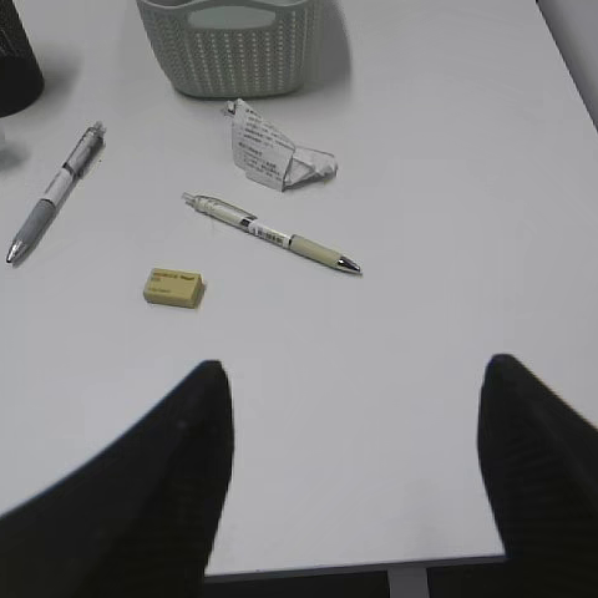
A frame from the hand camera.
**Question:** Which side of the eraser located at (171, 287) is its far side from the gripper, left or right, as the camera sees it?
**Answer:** left

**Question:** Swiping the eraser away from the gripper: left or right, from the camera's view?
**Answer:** left

